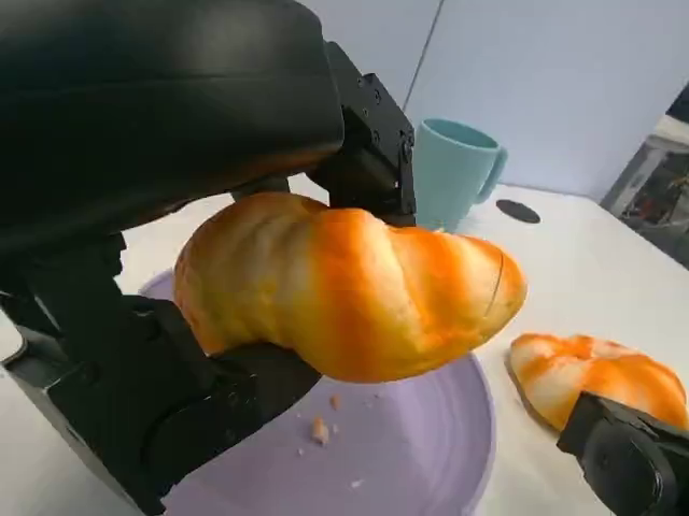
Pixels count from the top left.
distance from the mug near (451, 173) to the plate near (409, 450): 257 mm
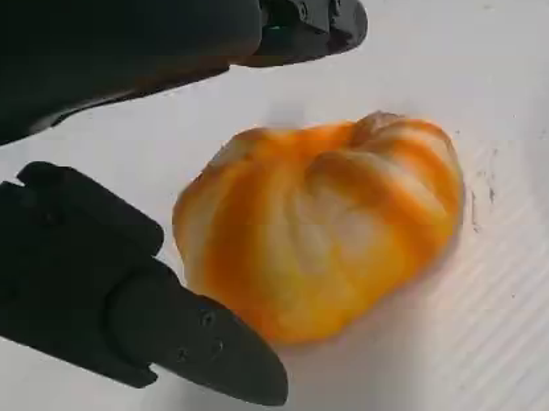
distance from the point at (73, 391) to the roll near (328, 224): 140 mm
